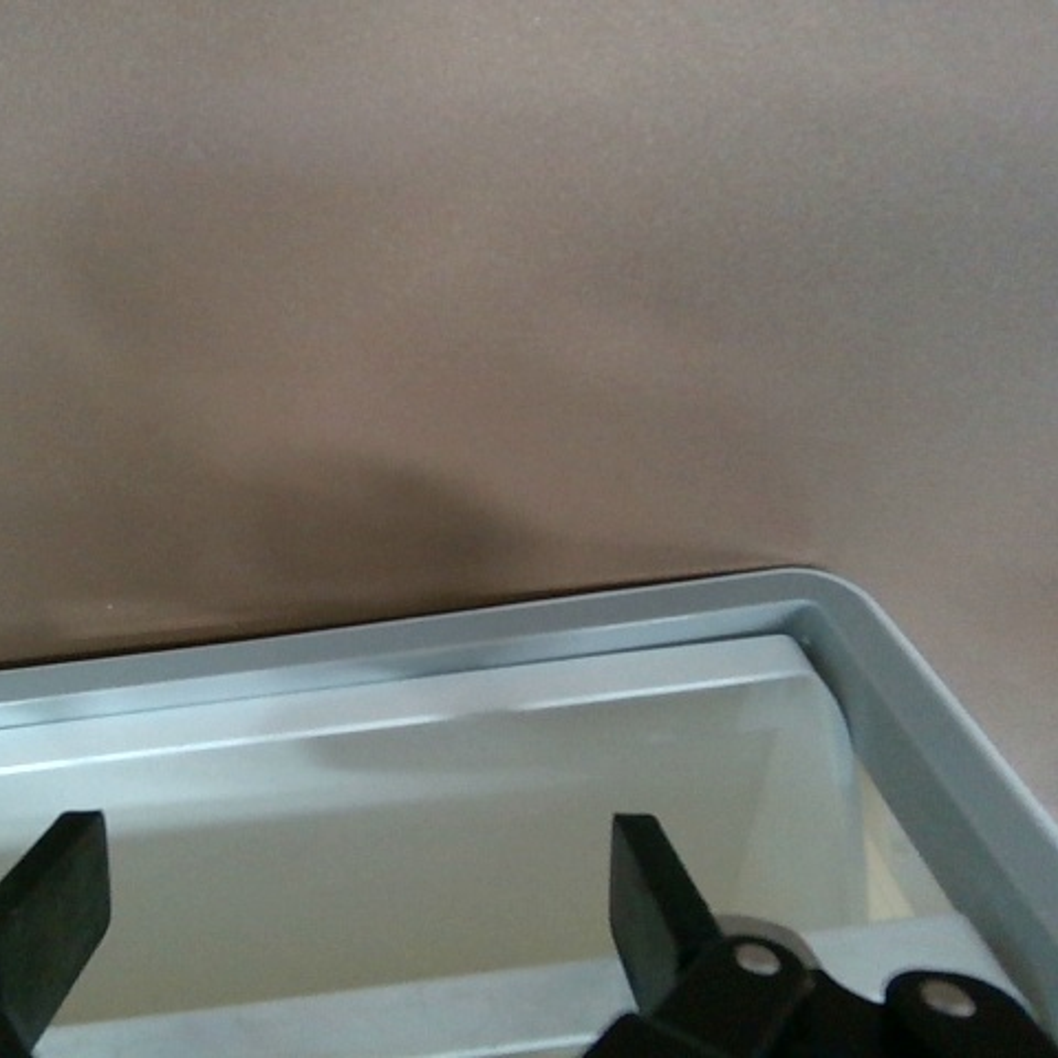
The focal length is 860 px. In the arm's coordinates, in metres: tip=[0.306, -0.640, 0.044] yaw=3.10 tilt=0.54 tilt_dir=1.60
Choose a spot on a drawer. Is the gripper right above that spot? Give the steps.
Drawer: at (362, 662)
Where the gripper would land: (358, 746)
Gap right in the image ≈ 0.002 m
Gap up in the image ≈ 0.014 m
Image right, in the arm's axes = (cos(yaw), sin(yaw)) = (cos(3.10), sin(3.10)) = (-0.999, 0.042)
Image up, in the arm's axes = (-sin(yaw), cos(yaw)) = (-0.042, -0.999)
Move = gap right × image right + gap up × image up = 0.002 × (-0.999, 0.042) + 0.014 × (-0.042, -0.999) = (-0.003, -0.014) m
New position = tip + move = (0.306, -0.640) + (-0.003, -0.014) = (0.303, -0.654) m
Distance to move = √((-0.003)² + (-0.014)²) = 0.014 m
Lined up (within 0.02 m)? 0.014 < 0.02, so yes
